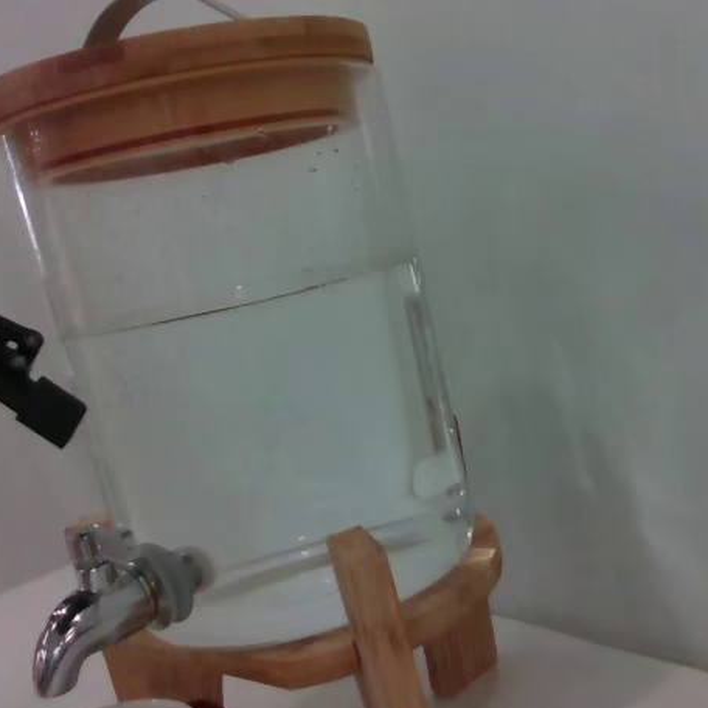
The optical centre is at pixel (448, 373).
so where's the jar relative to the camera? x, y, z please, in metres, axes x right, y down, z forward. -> (-0.084, -0.071, 0.326)
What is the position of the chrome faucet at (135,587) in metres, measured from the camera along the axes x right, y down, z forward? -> (-0.116, 0.079, 0.352)
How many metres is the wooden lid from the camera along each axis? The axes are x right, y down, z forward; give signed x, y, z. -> (-0.097, -0.101, 0.306)
